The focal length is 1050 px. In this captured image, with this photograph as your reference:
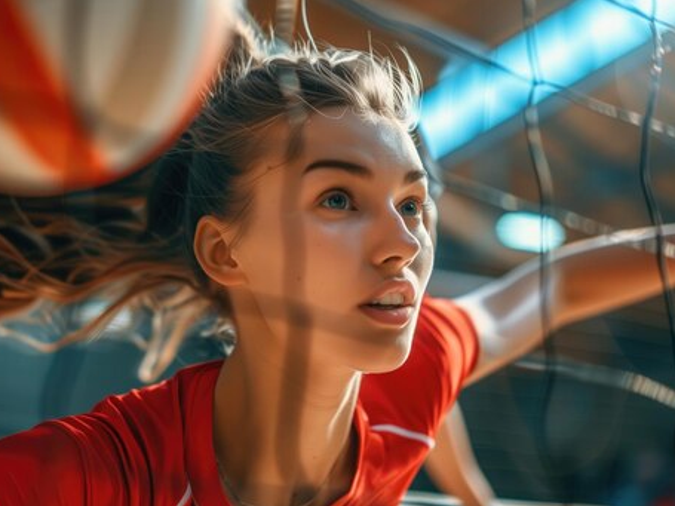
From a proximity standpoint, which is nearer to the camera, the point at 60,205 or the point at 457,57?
the point at 60,205

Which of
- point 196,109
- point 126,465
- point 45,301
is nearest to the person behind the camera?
point 126,465

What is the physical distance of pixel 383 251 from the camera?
2.50 feet

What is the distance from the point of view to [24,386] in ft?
9.77

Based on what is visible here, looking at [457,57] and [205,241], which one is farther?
[457,57]

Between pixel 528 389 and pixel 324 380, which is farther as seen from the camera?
pixel 528 389

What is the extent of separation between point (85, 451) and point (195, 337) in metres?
0.58

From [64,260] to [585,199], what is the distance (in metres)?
3.91

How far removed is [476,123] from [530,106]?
2.46 meters

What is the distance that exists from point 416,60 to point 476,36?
633 millimetres

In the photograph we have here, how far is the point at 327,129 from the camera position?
81 centimetres

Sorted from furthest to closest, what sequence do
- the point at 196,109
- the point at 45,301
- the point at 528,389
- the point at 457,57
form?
the point at 528,389
the point at 457,57
the point at 45,301
the point at 196,109

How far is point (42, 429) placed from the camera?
2.44 ft

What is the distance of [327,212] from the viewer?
777 mm

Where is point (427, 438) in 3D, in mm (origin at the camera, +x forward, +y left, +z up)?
(1030, -88, -181)

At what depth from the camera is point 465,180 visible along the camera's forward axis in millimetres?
4193

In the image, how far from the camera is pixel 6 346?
2920 mm

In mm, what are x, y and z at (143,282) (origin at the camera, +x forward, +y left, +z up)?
(1026, 191, -29)

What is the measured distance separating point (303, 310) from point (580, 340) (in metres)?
3.80

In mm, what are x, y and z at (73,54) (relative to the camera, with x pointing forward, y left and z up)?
(888, 225, 169)

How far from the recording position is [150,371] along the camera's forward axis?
3.94 feet

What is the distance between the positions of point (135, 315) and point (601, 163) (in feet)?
12.4

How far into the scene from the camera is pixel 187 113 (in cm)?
93
